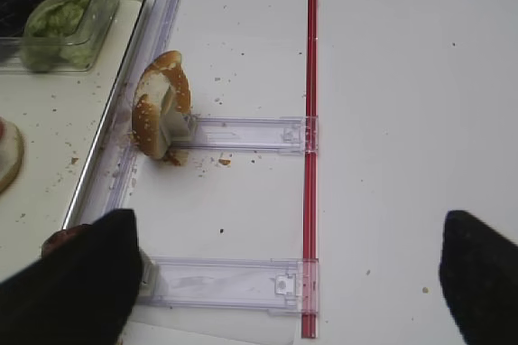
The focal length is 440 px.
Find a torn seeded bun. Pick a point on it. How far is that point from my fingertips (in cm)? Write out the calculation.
Where the fingertips would meet: at (290, 243), depth ≈ 11.9 cm
Torn seeded bun: at (163, 92), depth ≈ 34.0 cm
Ahead = object depth - fingertip depth = 34.0 - 11.9 = 22.1 cm
Right of the fingertips ≈ -9.8 cm
Down from the fingertips ≈ -5.6 cm
Distance = √(ahead² + right² + down²) = √(22.1² + (-9.8)² + (-5.6)²) = 24.8 cm
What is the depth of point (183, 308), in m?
0.322
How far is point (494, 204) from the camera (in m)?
0.370
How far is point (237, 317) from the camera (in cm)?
31.8
